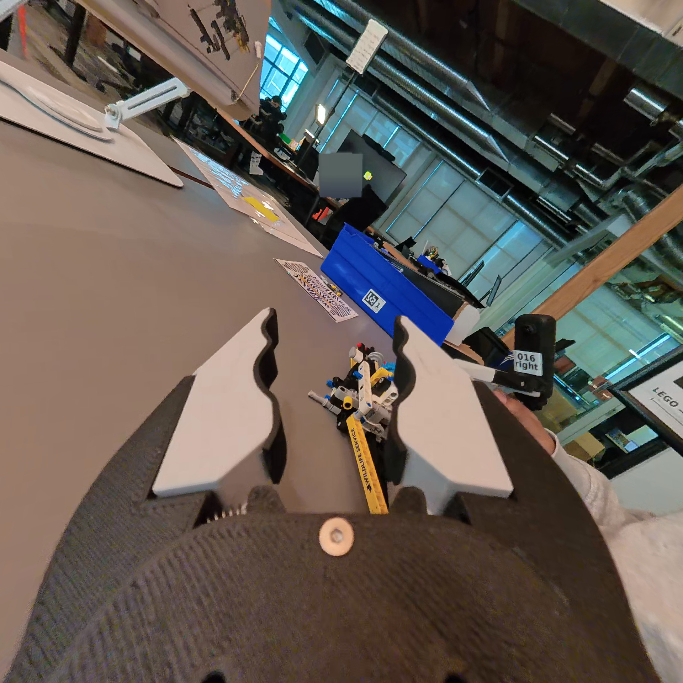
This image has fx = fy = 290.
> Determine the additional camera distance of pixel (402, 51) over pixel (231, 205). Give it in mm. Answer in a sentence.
My estimate is 3793 millimetres.
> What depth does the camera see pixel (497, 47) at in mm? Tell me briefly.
Maybe 3412 millimetres.
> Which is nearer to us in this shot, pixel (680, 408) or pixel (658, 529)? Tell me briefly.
Pixel (658, 529).
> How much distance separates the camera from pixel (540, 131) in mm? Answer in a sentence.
It's 3741 millimetres away.
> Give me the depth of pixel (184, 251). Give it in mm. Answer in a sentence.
It's roughly 292 millimetres from the lens.
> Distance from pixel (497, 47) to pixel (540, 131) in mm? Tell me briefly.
1116 millimetres or so.
